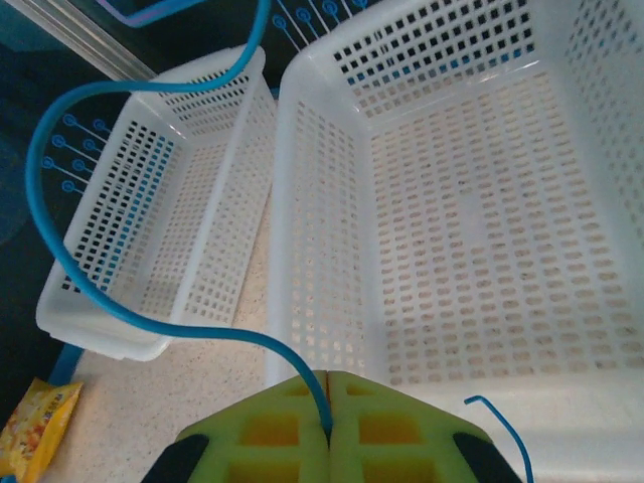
Find the difference in distance from the camera, pixel (251, 221) versus pixel (278, 156). 10.7 centimeters
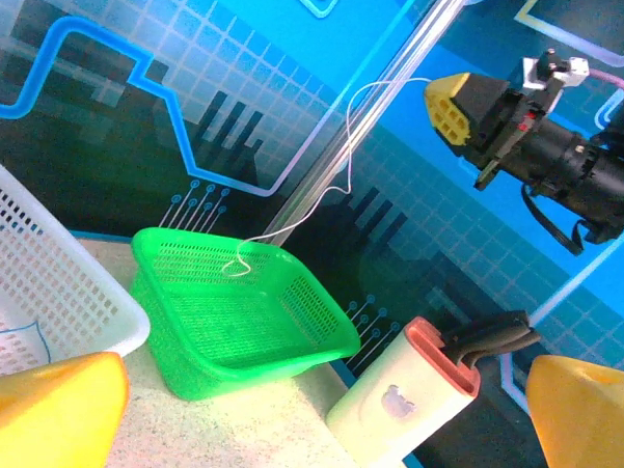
Find the difference in distance from the camera, pixel (75, 288) versus pixel (25, 393). 36.6 centimeters
